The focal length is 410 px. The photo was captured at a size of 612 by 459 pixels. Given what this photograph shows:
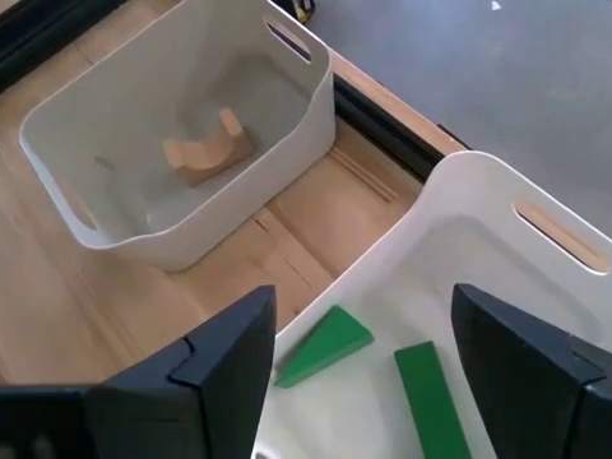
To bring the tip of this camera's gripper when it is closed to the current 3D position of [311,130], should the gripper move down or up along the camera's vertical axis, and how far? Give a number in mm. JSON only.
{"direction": "up", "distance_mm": 88}

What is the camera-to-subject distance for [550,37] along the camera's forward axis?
4.389ft

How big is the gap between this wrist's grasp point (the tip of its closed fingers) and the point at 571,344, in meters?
0.049

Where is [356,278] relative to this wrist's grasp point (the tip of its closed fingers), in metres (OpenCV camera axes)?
(0.014, 0.011, 0.142)

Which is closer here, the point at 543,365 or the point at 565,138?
the point at 543,365

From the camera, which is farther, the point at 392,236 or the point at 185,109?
the point at 185,109

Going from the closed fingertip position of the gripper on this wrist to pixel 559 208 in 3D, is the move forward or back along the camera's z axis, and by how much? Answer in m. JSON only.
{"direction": "forward", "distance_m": 0.091}

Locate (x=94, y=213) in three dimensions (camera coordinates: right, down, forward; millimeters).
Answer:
(-174, -13, 350)

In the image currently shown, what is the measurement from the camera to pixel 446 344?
0.841 feet

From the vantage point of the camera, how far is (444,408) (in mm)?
232

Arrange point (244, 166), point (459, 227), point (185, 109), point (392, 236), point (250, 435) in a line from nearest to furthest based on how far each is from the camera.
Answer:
1. point (250, 435)
2. point (392, 236)
3. point (459, 227)
4. point (244, 166)
5. point (185, 109)

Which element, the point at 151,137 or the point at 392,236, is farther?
the point at 151,137

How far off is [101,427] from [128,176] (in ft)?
1.146

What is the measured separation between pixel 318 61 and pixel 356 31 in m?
1.372

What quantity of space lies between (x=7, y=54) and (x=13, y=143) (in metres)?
0.106

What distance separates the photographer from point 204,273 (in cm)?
31.3

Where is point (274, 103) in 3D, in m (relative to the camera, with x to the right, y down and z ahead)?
(-0.026, -0.106, 0.351)

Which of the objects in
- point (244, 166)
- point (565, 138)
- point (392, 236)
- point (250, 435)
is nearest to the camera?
point (250, 435)

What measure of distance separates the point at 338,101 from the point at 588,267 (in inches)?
8.34

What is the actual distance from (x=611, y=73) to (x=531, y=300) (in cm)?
140.3

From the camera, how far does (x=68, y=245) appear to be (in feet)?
1.141

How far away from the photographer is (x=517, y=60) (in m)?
1.329

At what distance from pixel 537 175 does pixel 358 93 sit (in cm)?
105.9

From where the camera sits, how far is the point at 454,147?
0.298m

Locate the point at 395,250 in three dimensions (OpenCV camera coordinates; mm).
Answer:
(60, 14, 271)

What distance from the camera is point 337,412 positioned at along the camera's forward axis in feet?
0.843

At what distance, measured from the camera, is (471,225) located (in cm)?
27.9
